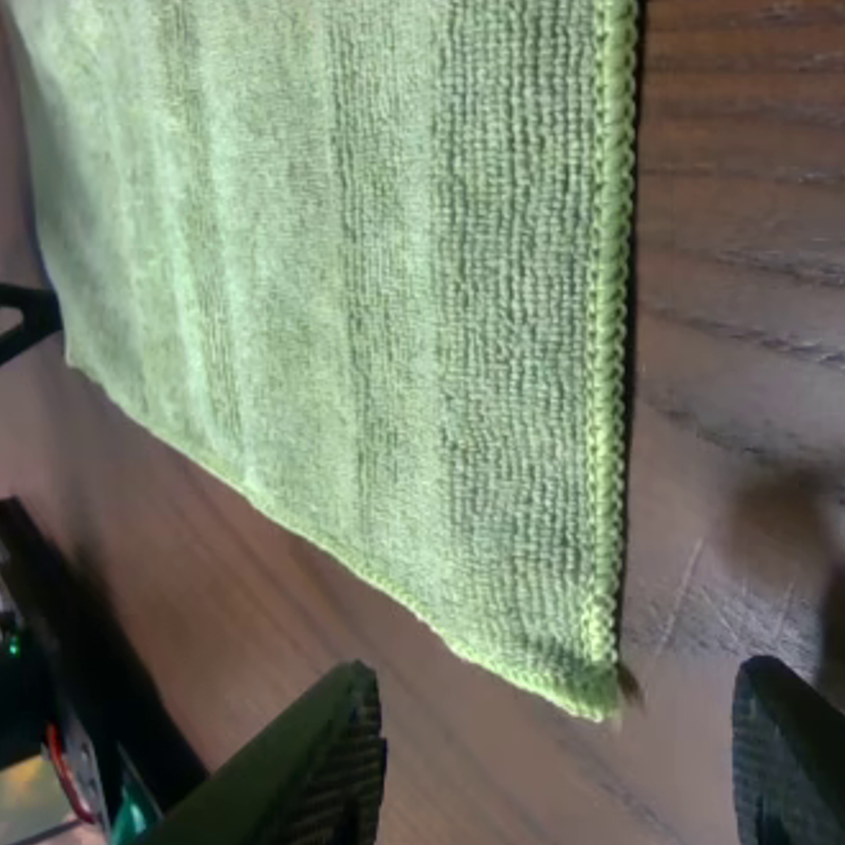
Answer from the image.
Which way is the cloth at [329, 129] from the fingertips, left or right, and how far?

Left 4.0 centimeters.

What forward distance along the tool axis separates the fingertips from the cloth at [329, 129]?

8.7 centimeters.

In the wrist-mounted camera's picture, how far above or below the tool's aim does the cloth at [329, 129] appear?

Up 5.6 centimeters.

